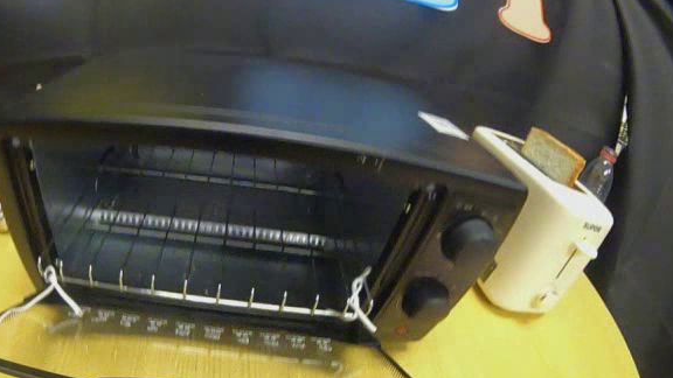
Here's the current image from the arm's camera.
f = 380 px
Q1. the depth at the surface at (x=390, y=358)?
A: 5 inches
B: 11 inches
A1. B

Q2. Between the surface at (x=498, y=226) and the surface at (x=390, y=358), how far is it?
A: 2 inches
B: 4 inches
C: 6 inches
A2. C

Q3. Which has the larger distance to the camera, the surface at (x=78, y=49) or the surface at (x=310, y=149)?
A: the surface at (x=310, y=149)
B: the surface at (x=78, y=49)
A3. B

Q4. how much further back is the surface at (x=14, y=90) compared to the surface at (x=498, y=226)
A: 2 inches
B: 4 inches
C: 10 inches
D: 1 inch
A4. C

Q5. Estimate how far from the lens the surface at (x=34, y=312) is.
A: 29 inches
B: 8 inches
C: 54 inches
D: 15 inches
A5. B

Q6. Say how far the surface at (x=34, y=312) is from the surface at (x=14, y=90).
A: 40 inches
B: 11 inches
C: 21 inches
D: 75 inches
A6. C

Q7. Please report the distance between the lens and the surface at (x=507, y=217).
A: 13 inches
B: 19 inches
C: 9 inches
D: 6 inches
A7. C

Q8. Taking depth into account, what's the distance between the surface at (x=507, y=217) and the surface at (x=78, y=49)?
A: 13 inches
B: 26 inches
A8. B

